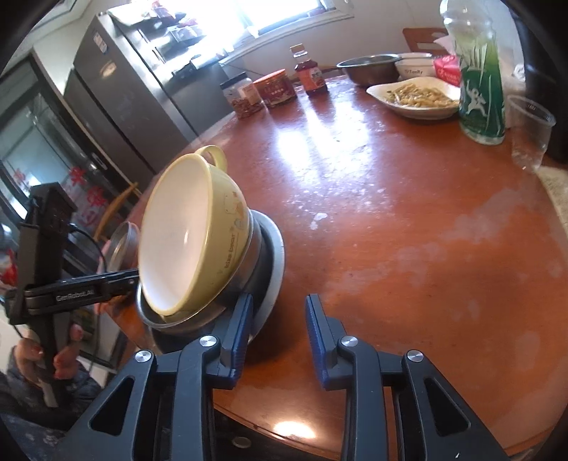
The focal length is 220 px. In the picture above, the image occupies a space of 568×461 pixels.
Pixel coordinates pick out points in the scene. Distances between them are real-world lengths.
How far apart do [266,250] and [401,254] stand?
0.101 m

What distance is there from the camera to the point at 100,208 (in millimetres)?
1314

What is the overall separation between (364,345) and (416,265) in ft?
0.312

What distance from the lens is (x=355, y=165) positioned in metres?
0.232

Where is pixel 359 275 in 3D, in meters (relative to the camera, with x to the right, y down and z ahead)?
(0.059, 0.025, 0.155)

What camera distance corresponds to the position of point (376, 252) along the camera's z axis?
0.159 metres

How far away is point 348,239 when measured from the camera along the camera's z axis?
0.585 ft

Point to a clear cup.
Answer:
[528,131]

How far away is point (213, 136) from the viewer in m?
0.614

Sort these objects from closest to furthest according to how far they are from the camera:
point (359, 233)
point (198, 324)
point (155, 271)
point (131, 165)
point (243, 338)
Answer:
1. point (243, 338)
2. point (198, 324)
3. point (155, 271)
4. point (359, 233)
5. point (131, 165)

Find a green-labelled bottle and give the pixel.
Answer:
[481,81]

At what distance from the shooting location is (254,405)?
0.406 feet

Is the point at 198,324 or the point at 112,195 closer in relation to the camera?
the point at 198,324

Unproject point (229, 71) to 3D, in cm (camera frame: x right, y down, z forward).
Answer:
(-35.1, -117.0, 113.8)

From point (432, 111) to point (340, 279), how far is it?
25.4cm

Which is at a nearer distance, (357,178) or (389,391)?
(389,391)

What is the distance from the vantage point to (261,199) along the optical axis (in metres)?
0.269

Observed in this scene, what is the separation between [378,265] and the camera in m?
0.152

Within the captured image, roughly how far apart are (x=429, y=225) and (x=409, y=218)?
0.019 meters

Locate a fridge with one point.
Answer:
(116, 81)
